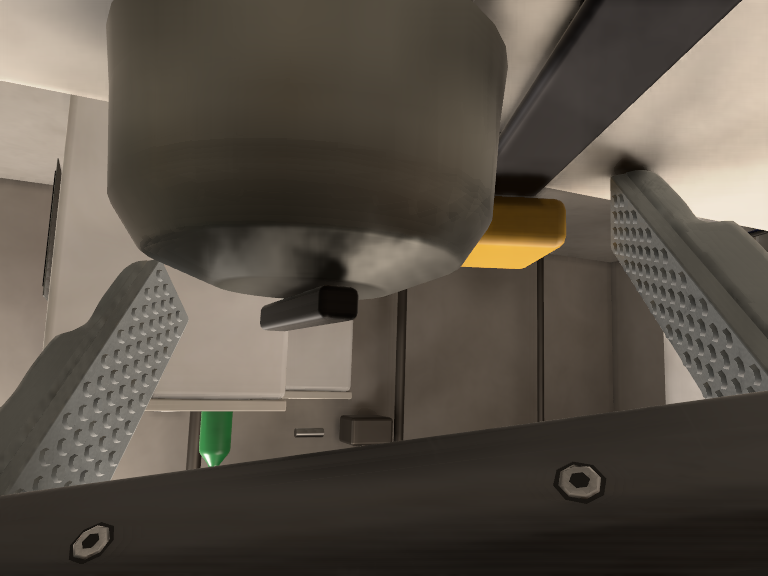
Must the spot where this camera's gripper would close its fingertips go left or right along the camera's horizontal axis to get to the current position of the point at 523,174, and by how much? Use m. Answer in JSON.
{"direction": "right", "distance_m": 0.032}

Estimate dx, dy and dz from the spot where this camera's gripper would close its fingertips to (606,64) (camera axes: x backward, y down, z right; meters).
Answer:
(0.065, -0.023, 0.032)

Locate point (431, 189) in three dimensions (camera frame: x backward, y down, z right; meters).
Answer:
(-0.067, -0.011, 0.005)

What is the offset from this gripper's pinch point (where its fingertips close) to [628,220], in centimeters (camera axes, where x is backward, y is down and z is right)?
(2.2, -0.6, 5.3)

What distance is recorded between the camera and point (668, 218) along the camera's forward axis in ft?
0.389

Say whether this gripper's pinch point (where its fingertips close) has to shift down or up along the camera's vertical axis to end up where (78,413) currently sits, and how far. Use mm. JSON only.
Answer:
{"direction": "down", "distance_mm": 32}

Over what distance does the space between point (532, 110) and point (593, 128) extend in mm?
14

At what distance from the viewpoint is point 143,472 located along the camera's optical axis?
298.0 centimetres

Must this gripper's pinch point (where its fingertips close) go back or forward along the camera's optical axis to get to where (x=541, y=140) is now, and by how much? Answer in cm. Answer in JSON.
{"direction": "back", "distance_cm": 3.6}

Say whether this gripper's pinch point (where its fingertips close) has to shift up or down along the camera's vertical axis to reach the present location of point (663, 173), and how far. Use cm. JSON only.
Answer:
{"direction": "up", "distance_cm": 1.8}

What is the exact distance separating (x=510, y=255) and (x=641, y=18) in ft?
0.264

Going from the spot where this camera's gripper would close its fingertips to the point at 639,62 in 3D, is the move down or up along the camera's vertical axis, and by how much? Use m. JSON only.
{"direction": "up", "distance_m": 0.023}

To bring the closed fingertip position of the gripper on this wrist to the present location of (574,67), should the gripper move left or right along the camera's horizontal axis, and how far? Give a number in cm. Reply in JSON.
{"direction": "right", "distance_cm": 2.8}

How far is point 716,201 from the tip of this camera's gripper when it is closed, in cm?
9.1

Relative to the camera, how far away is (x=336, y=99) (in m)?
0.062

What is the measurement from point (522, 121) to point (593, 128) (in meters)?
0.014

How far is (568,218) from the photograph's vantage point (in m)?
3.265

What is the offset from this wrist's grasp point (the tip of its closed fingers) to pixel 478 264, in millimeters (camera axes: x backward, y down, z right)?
(-14, 2, 26)

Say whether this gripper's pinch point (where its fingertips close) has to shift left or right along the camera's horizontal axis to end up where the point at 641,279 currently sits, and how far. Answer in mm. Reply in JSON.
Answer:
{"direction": "right", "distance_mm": 55}

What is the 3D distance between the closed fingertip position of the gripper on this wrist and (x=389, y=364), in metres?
3.488
